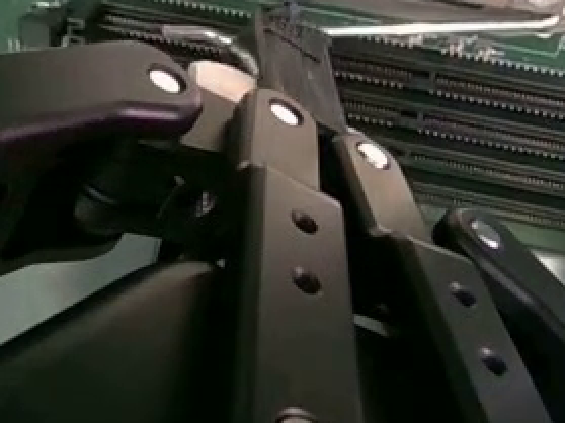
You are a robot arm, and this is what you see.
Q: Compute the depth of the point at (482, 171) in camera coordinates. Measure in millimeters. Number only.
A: 181
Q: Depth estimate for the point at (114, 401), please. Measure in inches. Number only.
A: 2.8
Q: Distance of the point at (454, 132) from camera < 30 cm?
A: Yes.
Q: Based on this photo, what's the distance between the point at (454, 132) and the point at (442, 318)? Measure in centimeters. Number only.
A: 9.0
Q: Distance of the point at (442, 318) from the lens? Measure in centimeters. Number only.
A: 9.2
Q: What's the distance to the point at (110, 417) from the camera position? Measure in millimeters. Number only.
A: 69
